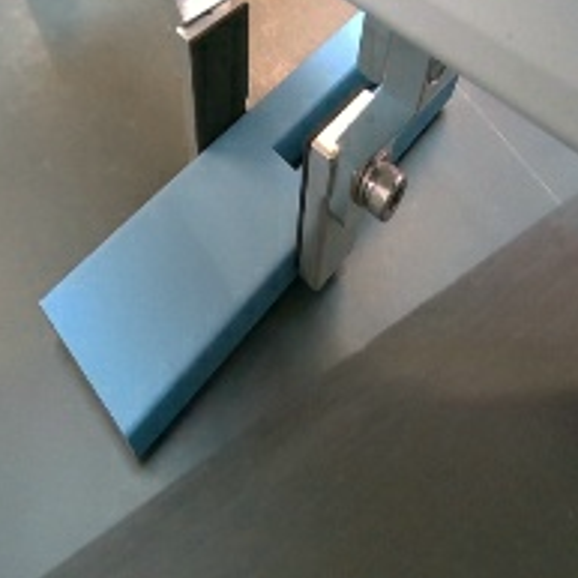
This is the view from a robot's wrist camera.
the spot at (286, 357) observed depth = 13.8cm
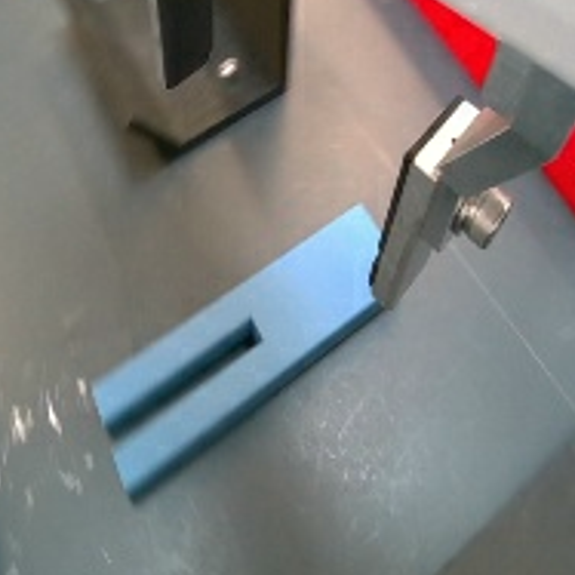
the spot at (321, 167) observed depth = 28.3cm
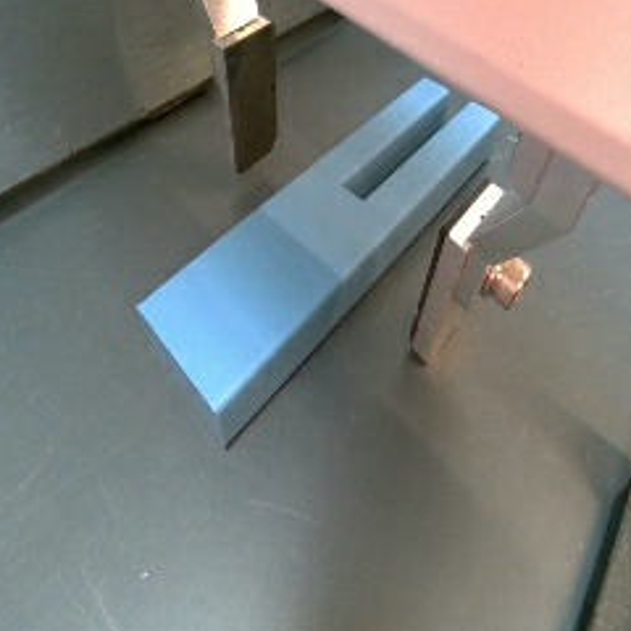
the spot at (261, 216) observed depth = 14.0cm
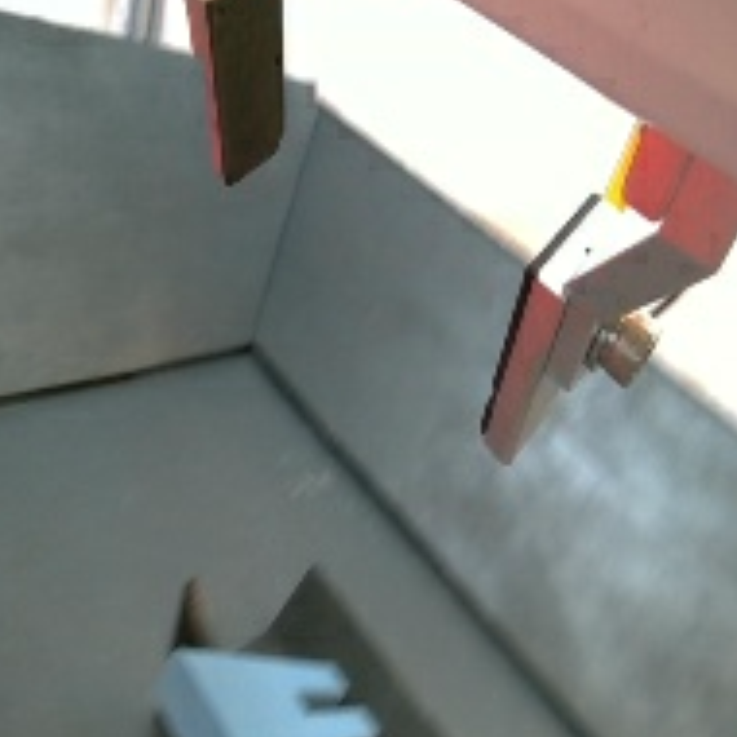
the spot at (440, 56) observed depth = 67.8cm
